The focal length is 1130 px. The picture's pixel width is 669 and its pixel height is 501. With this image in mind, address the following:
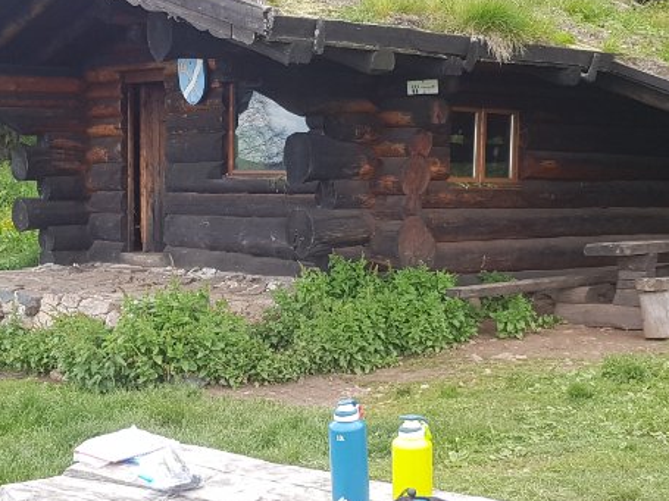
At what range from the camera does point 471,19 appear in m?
9.46

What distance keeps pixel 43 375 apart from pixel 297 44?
11.7 ft

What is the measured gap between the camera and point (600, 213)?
12155mm

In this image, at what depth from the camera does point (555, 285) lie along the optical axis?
11.3 meters

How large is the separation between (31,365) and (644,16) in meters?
7.68

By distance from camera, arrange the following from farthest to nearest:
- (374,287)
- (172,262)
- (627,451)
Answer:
(172,262) > (374,287) > (627,451)

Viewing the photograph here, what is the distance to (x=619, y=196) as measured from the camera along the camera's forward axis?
12484mm

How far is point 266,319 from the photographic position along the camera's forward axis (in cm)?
926

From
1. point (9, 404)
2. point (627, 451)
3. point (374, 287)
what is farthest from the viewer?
point (374, 287)

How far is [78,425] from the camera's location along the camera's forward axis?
23.9ft

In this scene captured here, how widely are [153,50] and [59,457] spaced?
381 centimetres

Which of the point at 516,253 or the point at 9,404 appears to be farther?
the point at 516,253

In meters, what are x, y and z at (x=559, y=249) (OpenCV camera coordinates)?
(2.30, -0.01, 11.72)

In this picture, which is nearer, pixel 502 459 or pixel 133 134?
pixel 502 459

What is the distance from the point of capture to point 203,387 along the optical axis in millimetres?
8515

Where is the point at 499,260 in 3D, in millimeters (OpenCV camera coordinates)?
(1587, 103, 11021)

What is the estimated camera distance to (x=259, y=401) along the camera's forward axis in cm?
782

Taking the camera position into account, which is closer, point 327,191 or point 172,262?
point 327,191

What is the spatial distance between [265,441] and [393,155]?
13.4 ft

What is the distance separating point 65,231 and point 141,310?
430 centimetres

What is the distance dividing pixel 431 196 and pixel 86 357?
3.56 meters

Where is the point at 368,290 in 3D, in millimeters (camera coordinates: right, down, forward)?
(283, 341, 9640)

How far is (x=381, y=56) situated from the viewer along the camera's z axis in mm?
8454
